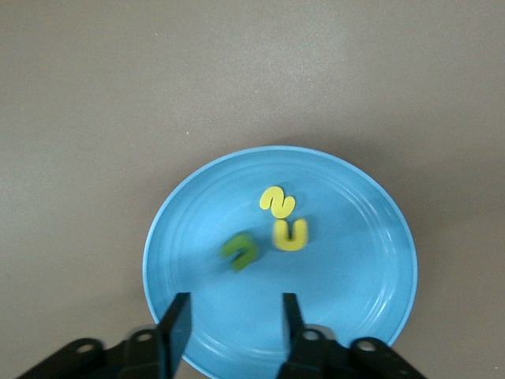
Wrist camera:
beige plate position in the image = Not in this picture
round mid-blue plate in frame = Yes
